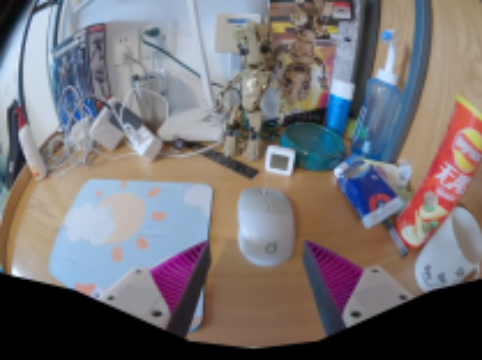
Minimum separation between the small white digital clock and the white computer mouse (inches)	2.5 in
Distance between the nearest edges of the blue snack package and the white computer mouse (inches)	3.9 in
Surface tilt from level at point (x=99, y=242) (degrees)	1 degree
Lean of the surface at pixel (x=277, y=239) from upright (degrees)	58 degrees
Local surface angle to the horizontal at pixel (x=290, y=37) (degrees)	89 degrees
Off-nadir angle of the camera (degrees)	48 degrees
